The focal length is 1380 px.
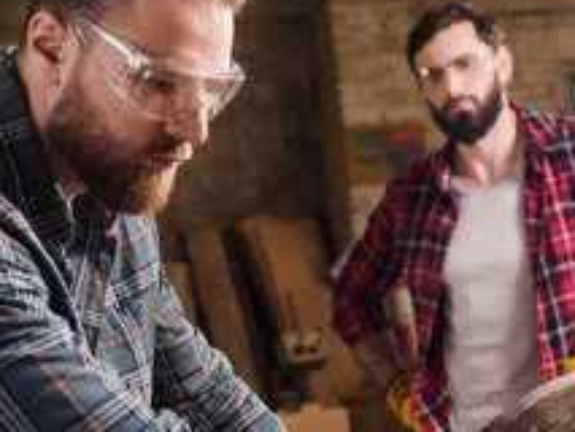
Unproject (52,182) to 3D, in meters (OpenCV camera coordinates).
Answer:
(-0.31, -0.04, 1.87)

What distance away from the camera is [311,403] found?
6.48 meters

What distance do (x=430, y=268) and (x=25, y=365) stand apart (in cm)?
219

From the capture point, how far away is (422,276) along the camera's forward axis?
3.61 metres

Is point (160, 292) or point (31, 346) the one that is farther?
point (160, 292)

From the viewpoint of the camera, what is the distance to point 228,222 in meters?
8.42

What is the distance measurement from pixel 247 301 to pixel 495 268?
4669 millimetres

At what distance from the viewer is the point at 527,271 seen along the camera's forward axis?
348 cm

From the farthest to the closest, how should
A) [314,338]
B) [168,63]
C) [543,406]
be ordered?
[314,338], [168,63], [543,406]

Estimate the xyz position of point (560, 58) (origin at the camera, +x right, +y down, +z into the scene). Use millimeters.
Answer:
(1779, -1031, 8956)

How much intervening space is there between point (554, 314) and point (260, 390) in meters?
4.70

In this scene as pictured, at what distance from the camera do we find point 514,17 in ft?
29.2

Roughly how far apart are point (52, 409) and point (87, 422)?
0.04 meters

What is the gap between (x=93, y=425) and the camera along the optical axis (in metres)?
1.51

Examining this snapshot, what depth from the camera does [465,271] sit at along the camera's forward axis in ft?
11.6

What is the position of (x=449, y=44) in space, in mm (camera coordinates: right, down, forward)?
(420, -443, 3576)

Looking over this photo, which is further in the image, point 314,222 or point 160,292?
point 314,222

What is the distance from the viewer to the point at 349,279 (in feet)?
13.1

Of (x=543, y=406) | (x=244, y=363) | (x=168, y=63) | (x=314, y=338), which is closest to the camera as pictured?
(x=543, y=406)

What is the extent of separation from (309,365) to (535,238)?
2.70 m

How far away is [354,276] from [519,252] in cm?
64

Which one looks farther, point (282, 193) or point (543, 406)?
point (282, 193)

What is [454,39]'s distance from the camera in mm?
3584
